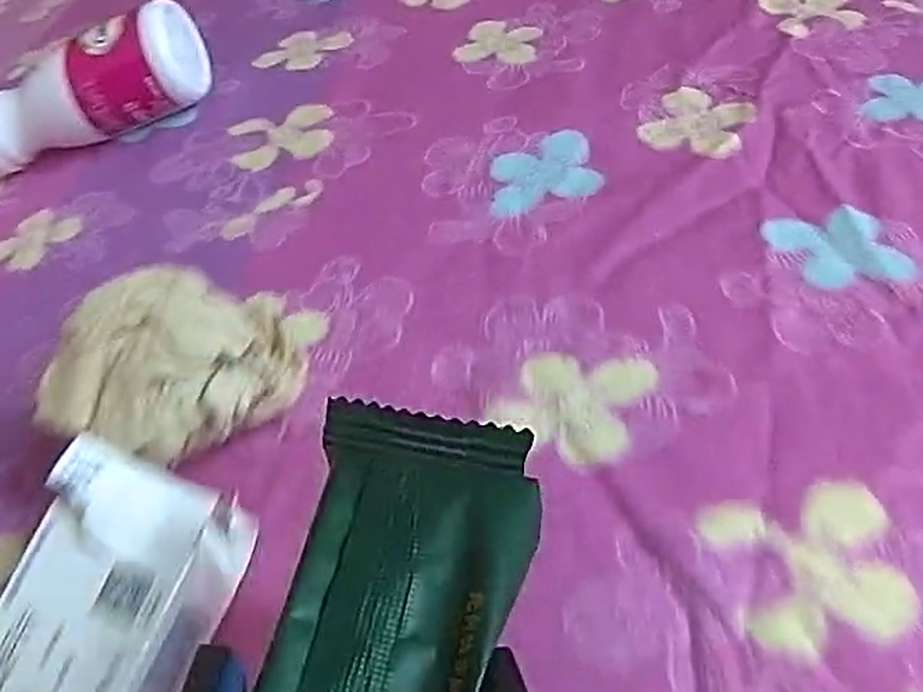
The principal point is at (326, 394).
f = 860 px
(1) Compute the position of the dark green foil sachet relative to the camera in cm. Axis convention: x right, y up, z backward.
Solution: (0.7, -2.8, -11.5)
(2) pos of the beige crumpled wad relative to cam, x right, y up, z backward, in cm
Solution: (-4.3, 2.1, -20.0)
